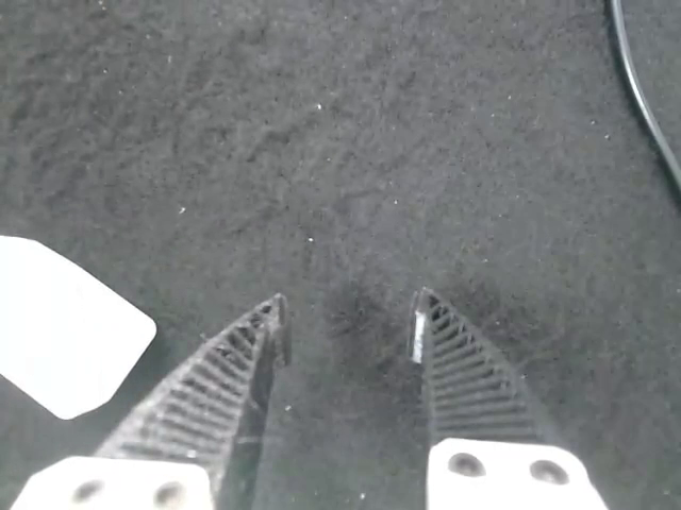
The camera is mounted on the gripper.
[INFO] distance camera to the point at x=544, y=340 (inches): 5.6
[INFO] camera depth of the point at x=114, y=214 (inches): 5.8
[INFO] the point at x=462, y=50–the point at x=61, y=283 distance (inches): 5.4
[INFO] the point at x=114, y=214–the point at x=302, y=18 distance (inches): 3.2
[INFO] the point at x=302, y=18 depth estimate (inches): 5.8
